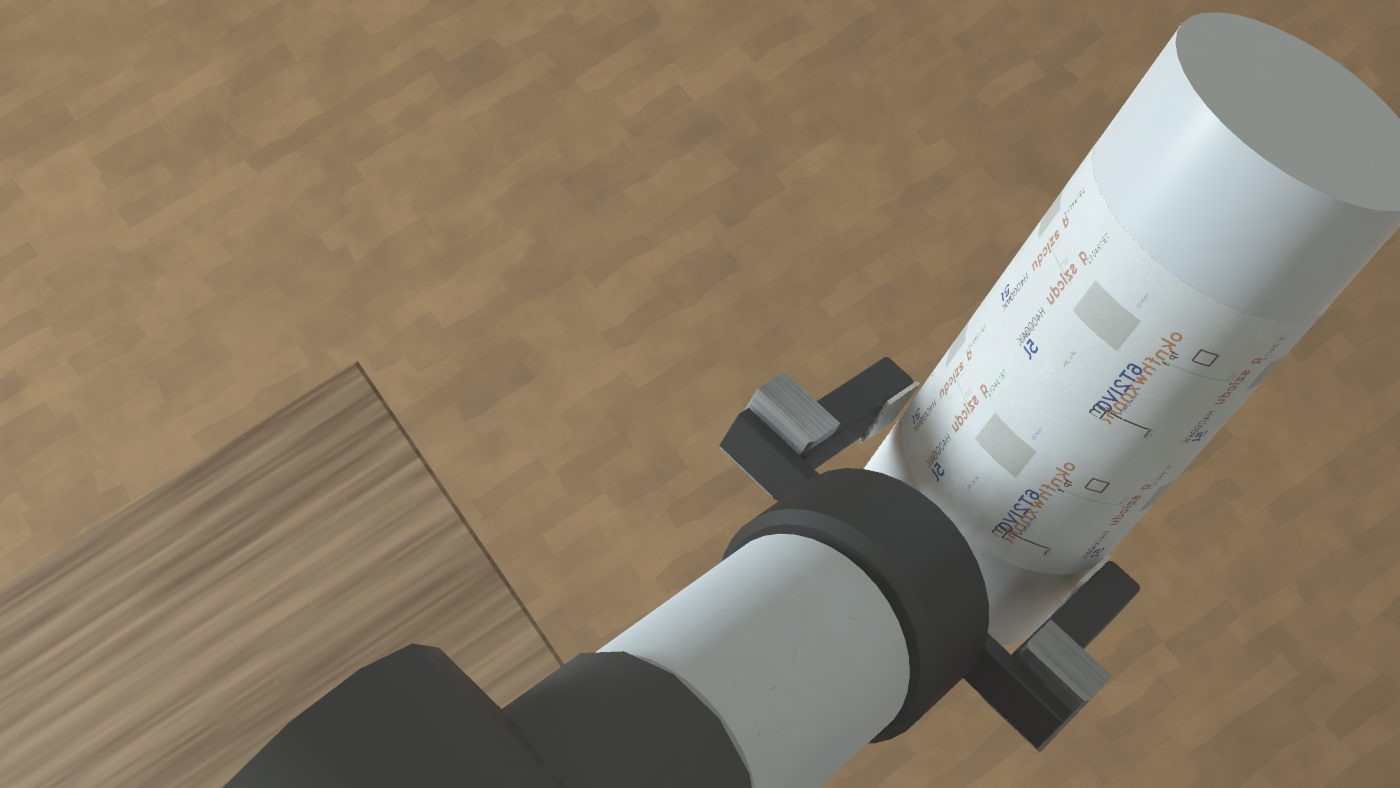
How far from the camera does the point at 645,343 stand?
6.111 feet

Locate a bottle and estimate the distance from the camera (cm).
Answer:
(1149, 304), 48.9 cm

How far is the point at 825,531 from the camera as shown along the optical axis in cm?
48.8

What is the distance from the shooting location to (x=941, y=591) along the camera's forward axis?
488mm

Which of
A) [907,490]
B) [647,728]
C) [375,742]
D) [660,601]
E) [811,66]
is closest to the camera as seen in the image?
[375,742]

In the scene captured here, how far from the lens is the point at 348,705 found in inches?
14.88

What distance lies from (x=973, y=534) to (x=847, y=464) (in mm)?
1269

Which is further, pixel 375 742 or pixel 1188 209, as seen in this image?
pixel 1188 209

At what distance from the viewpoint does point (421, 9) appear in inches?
78.56

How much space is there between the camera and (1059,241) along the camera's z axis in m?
0.509

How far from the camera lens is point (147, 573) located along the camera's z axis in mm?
835

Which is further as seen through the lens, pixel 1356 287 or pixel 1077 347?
pixel 1356 287

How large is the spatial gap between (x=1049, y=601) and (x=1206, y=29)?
17.8 centimetres

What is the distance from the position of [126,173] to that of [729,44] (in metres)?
0.636

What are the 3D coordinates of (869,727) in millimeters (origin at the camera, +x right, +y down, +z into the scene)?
(43, 84, 473)

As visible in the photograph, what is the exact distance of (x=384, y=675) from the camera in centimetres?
38.7

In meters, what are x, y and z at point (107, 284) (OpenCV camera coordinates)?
(-0.594, -0.110, 1.889)

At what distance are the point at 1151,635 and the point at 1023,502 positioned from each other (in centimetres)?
127.9
